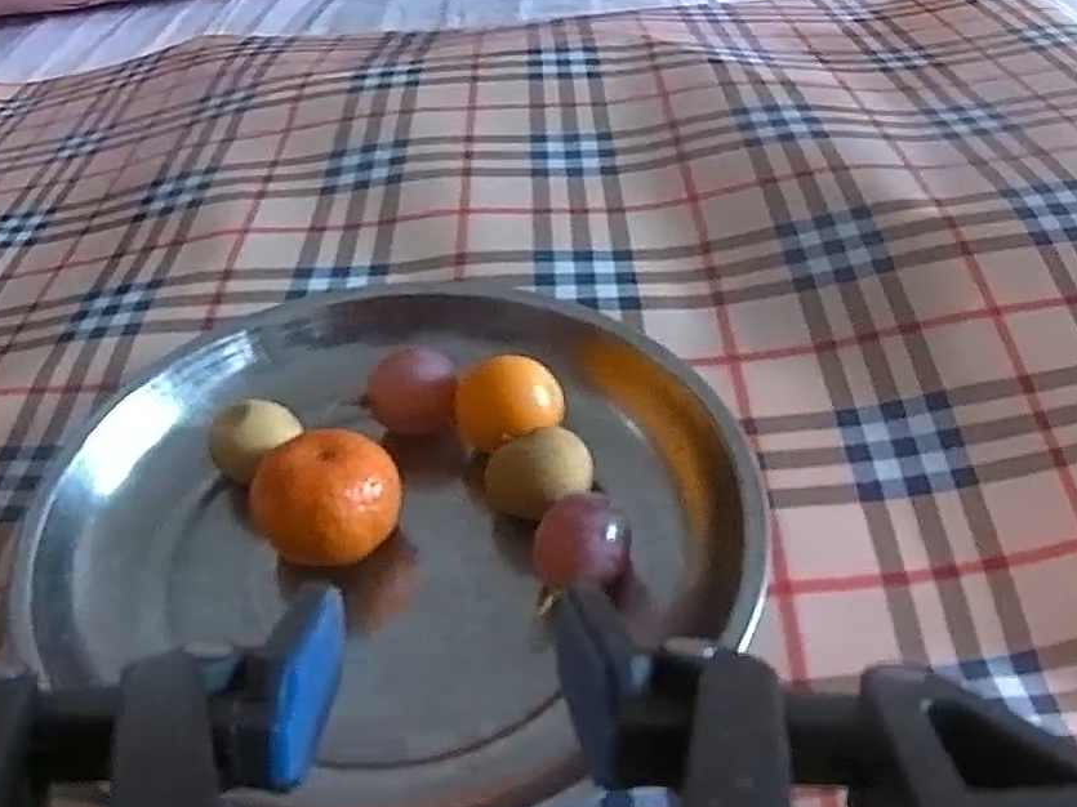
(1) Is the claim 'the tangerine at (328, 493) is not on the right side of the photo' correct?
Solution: Yes.
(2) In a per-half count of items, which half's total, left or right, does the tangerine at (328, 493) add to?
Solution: Left.
